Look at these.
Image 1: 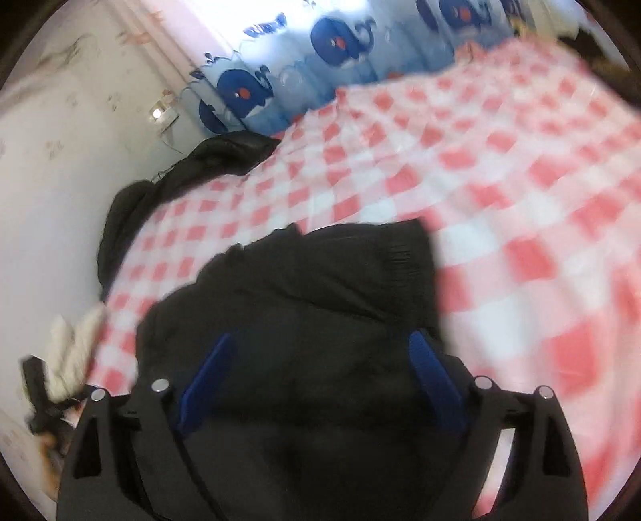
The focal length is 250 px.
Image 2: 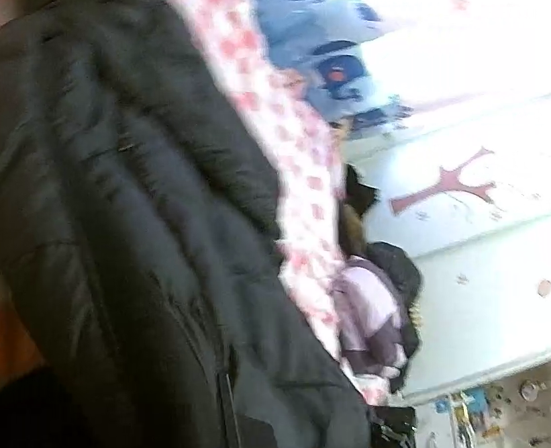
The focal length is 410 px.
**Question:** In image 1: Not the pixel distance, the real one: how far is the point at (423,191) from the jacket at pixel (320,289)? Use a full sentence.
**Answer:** The direct distance between the point at (423,191) and the jacket at pixel (320,289) works out to 0.211 m.

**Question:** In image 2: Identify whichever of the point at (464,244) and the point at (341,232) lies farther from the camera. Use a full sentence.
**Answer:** Comparing the point at (464,244) with the point at (341,232), the object at greater depth is the point at (464,244).

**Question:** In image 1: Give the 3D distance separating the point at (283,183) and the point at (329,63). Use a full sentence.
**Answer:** The actual distance between the point at (283,183) and the point at (329,63) is close to 0.533 m.

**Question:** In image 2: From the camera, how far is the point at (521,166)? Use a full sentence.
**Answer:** Measured from the camera, the point at (521,166) is 1.974 m away.

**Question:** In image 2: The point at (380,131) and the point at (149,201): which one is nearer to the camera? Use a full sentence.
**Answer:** Of the point at (149,201) and the point at (380,131), the one nearer the lens is the point at (149,201).

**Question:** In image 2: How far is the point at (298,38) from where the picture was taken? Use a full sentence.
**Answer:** The distance from the camera to the point at (298,38) is 1.485 m.

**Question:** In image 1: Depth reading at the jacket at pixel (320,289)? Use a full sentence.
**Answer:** The jacket at pixel (320,289) lies at roughly 0.261 m from the camera.

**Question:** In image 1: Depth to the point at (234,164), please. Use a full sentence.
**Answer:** From where the picture was taken, the point at (234,164) is about 0.799 m away.

